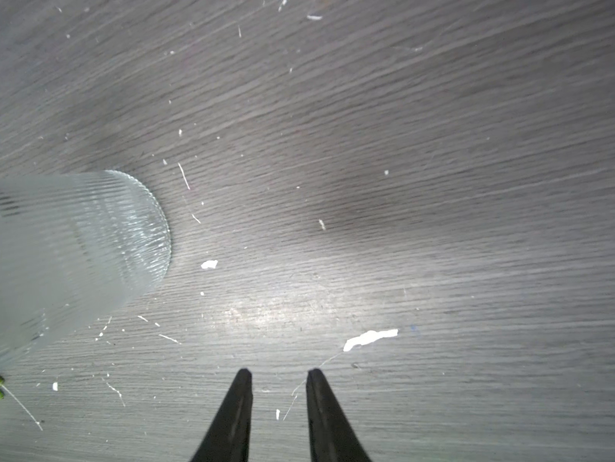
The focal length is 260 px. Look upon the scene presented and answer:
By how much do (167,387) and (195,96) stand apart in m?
0.213

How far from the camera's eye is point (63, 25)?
0.514 ft

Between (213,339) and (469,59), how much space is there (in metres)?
0.215

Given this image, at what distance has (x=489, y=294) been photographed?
0.465 ft

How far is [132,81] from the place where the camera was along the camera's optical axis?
15.6 cm

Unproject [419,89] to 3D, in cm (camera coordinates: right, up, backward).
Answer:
(5.3, 6.3, -12.8)

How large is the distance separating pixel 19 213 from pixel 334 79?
0.158 m

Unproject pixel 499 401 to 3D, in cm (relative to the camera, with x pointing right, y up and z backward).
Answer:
(10.7, -8.9, -15.3)

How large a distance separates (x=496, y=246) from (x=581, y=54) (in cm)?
7.9

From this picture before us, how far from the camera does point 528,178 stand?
0.127m

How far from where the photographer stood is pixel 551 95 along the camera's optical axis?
0.391ft

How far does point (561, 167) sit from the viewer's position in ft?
0.407

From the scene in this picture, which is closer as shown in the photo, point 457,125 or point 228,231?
point 457,125

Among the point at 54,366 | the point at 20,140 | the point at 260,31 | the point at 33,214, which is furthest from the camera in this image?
the point at 54,366

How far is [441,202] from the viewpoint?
137mm

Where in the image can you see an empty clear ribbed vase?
(39, 255)

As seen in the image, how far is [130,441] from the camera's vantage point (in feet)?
0.772

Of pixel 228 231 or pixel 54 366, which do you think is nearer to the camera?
pixel 228 231
